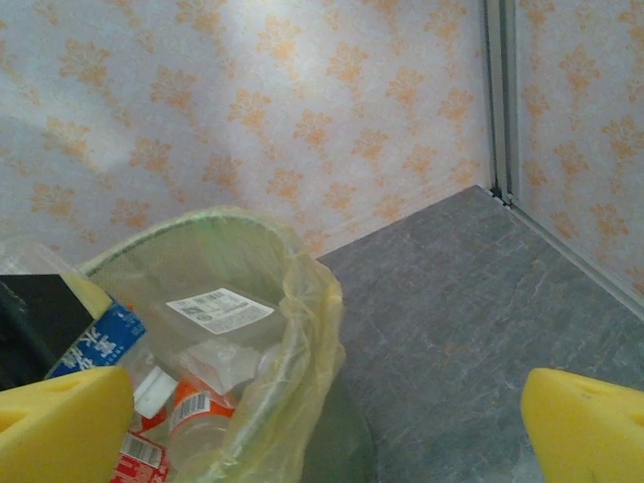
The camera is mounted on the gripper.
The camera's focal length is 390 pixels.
**Say how much deeper the spot at pixel column 583, row 330 sits than the spot at pixel column 338, row 451. In millimetres, please. Tell me briefly.**
That's about 122 mm.

**Estimate the extra distance from the camera to the spot at pixel column 197, row 342 compared with the spot at pixel column 302, row 436. In millimetres, please. Tell me briefly.**
102 mm.

**How far back from the lens is the spot at pixel column 403, row 84, in millimetres? Tell me briefly.**
Somewhere near 555 mm.

**Please identify which of the spot at pixel column 207, row 44 and the spot at pixel column 528, row 237 is nearest the camera. Tell me briefly.**
The spot at pixel column 207, row 44 is closer.

